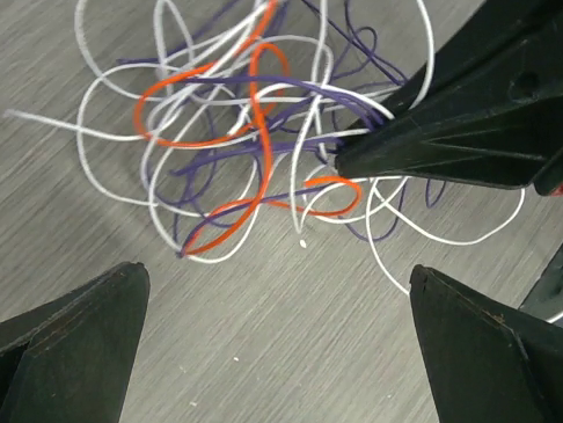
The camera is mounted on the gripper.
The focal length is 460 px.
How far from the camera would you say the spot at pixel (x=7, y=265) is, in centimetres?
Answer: roughly 21.7cm
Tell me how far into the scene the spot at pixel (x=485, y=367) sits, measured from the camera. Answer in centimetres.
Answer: roughly 9.2cm
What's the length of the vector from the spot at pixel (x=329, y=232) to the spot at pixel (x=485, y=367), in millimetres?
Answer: roughly 201mm
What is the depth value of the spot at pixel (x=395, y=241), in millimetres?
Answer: roughly 315mm
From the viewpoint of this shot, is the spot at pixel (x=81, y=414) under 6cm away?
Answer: no
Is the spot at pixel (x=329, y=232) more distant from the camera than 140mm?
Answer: yes
